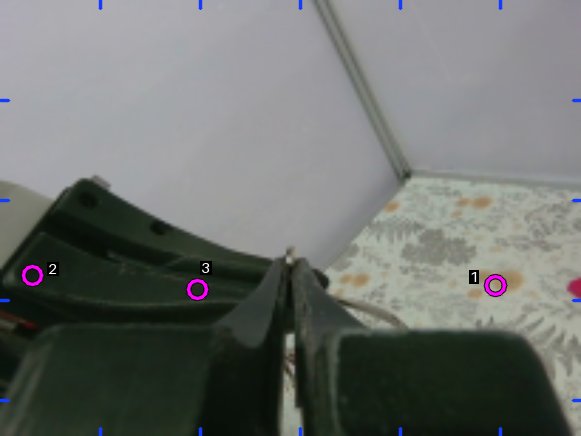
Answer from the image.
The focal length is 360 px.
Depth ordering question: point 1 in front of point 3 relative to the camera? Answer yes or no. No.
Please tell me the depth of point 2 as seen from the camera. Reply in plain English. The camera is 0.130m from point 2.
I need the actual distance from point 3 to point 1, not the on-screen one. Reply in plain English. They're about 0.584m apart.
